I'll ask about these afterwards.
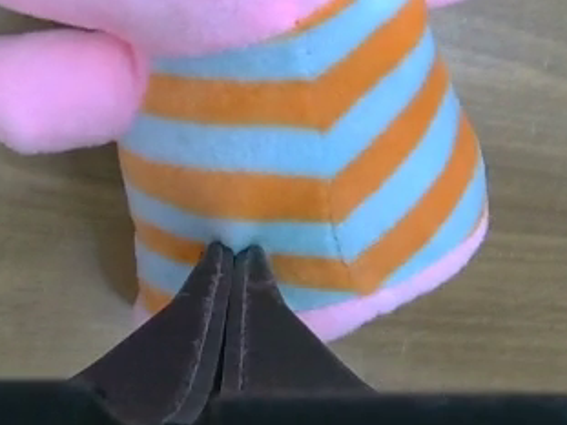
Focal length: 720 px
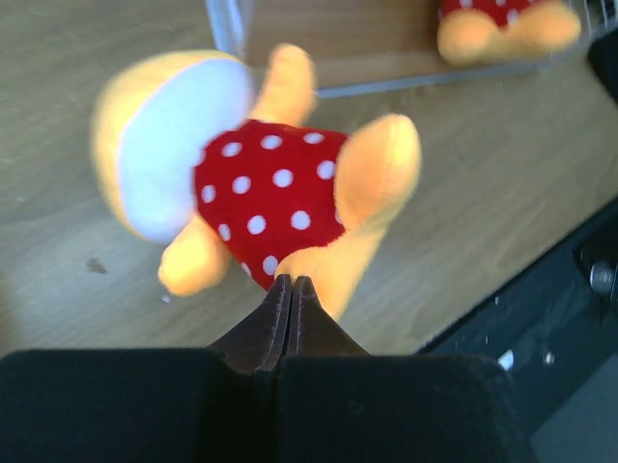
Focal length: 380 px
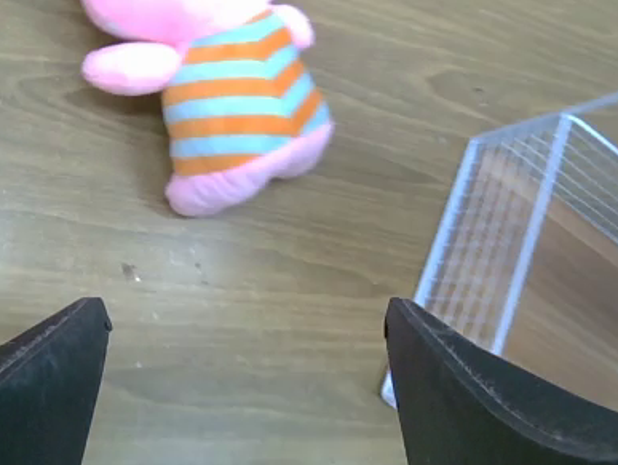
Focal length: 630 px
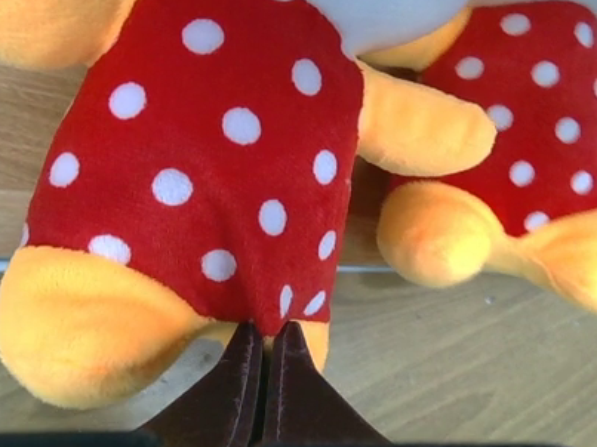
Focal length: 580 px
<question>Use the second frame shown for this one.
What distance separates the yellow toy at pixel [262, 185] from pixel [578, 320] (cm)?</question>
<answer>36.3 centimeters</answer>
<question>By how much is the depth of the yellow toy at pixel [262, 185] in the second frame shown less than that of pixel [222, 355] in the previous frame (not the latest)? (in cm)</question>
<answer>20.0 centimeters</answer>
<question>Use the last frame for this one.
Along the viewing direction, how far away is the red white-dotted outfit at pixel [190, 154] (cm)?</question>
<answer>12.0 centimeters</answer>
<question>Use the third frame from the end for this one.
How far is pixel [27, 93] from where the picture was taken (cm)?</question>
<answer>25.4 centimeters</answer>
